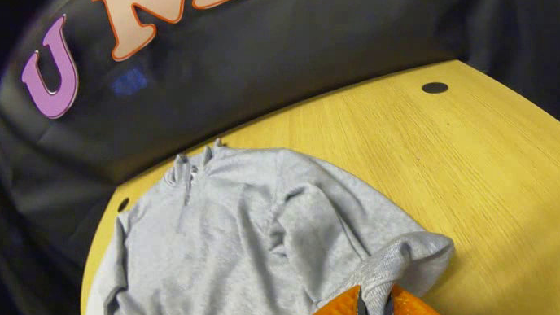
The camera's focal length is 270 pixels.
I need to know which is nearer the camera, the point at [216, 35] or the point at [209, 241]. The point at [209, 241]
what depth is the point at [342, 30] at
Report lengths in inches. Approximately 19.9 in
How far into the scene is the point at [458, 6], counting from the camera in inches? Approximately 16.5 in
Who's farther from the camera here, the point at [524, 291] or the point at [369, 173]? The point at [369, 173]
